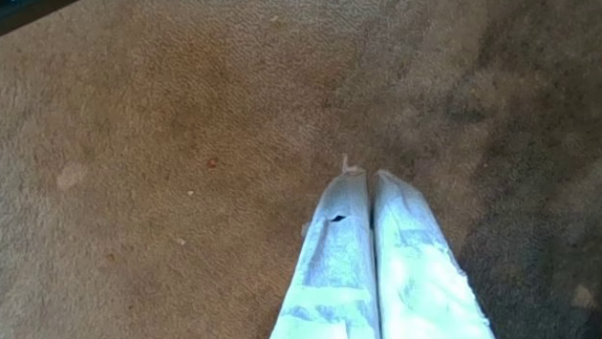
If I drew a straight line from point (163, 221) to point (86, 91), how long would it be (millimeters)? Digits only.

126

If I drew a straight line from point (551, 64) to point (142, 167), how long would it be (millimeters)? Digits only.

349

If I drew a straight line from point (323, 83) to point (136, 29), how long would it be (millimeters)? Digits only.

160

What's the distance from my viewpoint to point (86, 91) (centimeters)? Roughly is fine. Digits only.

53

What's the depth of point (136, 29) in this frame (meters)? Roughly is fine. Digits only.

0.52

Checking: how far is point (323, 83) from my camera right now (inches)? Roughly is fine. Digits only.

20

